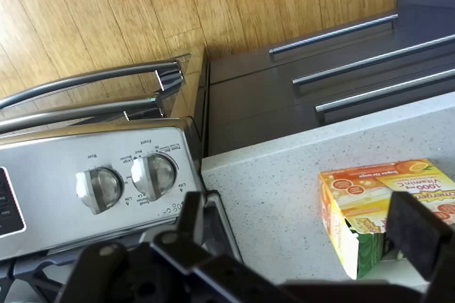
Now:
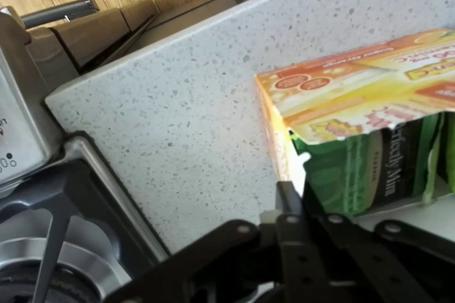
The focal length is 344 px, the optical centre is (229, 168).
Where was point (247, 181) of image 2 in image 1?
[301, 228]
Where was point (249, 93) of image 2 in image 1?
[314, 181]
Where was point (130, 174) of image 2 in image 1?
[235, 216]
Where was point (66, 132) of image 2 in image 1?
[207, 190]
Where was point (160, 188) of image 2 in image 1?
[249, 226]
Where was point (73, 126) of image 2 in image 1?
[212, 187]
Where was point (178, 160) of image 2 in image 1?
[264, 212]
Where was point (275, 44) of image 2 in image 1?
[334, 158]
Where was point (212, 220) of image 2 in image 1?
[274, 248]
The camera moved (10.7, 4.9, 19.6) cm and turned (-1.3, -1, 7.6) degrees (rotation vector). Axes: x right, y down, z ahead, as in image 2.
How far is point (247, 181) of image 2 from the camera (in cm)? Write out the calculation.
Match in image 1: (301, 228)
Lens distortion: small
With the camera's turn undone = (301, 228) rotated by (1.3, 1, -7.6) degrees = (314, 210)
Parallax in x = 314 - 247 = 67 px
Pixels from centre = 314 - 229 = 85 px
Depth = (focal length × move right - pixels from centre × move ahead) / parallax = (344 × 10.7 - 85 × 19.6) / 67 = (3680.8 - 1666) / 67 = 2014.8 / 67 = 30.1 cm
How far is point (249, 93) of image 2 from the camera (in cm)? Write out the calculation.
Match in image 1: (314, 181)
Lens distortion: small
With the camera's turn undone = (314, 181) rotated by (1.3, 1, -7.6) degrees = (321, 161)
Parallax in x = 321 - 249 = 72 px
Pixels from centre = 321 - 229 = 92 px
Depth = (focal length × move right - pixels from centre × move ahead) / parallax = (344 × 10.7 - 92 × 19.6) / 72 = (3680.8 - 1803.2) / 72 = 1877.6 / 72 = 26.1 cm
